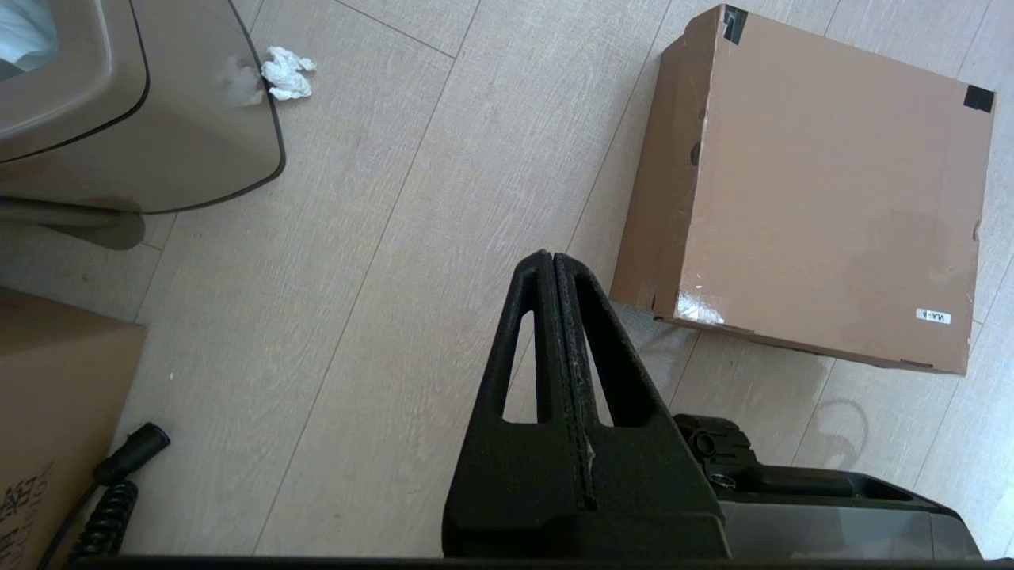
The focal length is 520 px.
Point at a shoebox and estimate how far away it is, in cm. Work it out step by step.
Pixel: (824, 199)
Opposite edges: (641, 151), (978, 226)
Apparent size = sqrt((978 - 641)^2 + (226 - 151)^2) = 345 px
Real size ≈ 35.2 cm
Depth = focal length * real size / apparent size = 520 * 35.2 / 345 = 53.1 cm
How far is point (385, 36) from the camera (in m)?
0.553
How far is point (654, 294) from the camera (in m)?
0.516
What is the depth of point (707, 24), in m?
0.502
